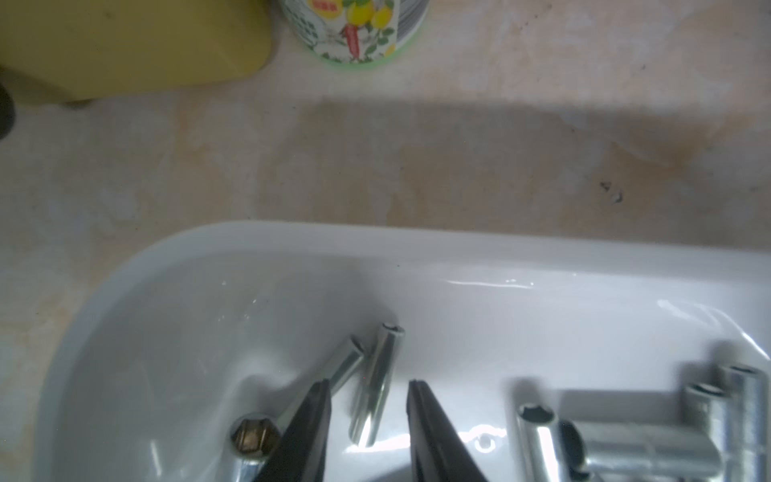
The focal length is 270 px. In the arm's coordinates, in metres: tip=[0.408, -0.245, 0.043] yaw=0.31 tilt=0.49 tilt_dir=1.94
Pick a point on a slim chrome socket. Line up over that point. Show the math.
Slim chrome socket: pixel (385, 354)
Going straight down, the gripper lands at: (376, 372)
Error right in the picture: about 0.004 m
Error up in the picture: about 0.007 m
Picture right, in the arm's axes = (cos(yaw), sin(yaw)) = (cos(0.31), sin(0.31)) = (0.952, 0.305)
Picture up, in the arm's axes = (-sin(yaw), cos(yaw)) = (-0.305, 0.952)
Move = error right * picture right + error up * picture up = 0.004 * (0.952, 0.305) + 0.007 * (-0.305, 0.952) = (0.002, 0.008) m
Target = tip + move = (0.408, -0.245) + (0.002, 0.008) = (0.410, -0.237) m
Length of the move = sqrt(0.002^2 + 0.008^2) = 0.008 m
Already lined up (within 0.02 m)? 0.008 < 0.02, so yes
